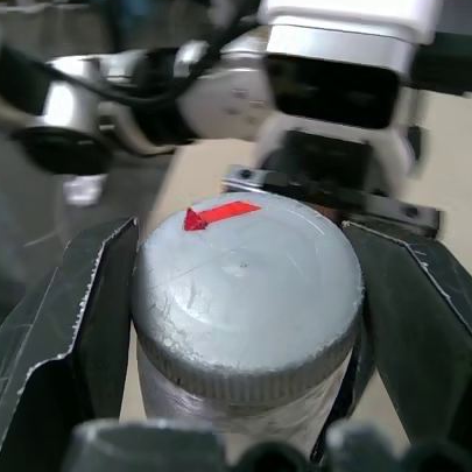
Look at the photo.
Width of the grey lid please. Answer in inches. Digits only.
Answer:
1.6
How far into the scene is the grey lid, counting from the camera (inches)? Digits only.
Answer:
3.1
